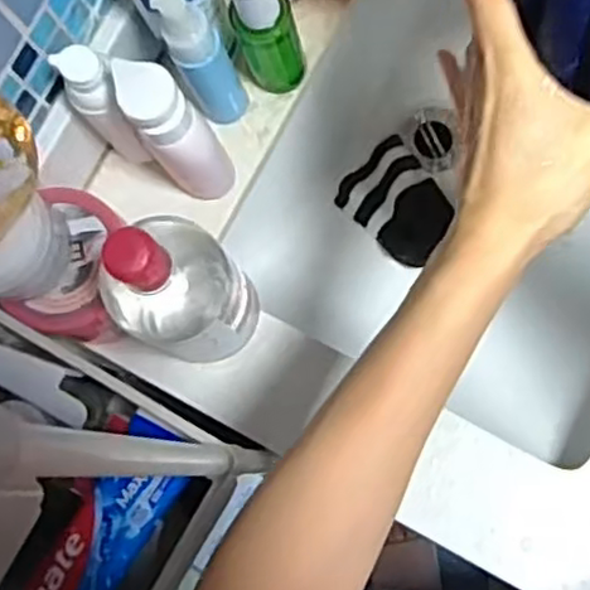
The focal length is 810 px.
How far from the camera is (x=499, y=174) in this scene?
1.188 feet

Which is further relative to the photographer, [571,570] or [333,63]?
[333,63]

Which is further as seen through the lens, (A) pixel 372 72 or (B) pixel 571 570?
(A) pixel 372 72

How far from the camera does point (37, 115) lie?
0.537m

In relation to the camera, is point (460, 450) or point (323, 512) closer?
point (323, 512)

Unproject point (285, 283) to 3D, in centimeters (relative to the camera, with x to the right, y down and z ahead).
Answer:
(-0.7, -0.9, 66.2)

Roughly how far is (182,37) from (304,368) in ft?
0.724

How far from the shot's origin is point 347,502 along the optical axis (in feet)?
1.110

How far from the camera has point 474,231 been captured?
0.363 metres

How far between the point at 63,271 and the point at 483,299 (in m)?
0.276

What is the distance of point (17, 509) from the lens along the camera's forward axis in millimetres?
262

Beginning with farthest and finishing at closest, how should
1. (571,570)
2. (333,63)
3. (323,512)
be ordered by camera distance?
(333,63) → (571,570) → (323,512)

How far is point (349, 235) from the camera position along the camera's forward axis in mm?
704

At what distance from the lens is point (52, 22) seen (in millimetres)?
517

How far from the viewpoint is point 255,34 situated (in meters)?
0.530

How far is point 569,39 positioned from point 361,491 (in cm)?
20.7

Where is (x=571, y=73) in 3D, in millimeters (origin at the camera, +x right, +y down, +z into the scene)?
(119, -94, 347)

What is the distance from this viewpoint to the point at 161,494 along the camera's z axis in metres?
0.473

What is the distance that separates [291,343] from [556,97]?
0.262 m

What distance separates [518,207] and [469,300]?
1.86 inches

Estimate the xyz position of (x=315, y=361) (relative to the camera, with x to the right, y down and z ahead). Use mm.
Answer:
(15, 46, 554)

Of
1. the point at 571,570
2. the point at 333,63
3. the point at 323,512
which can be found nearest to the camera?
the point at 323,512

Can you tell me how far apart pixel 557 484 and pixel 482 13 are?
0.304 m
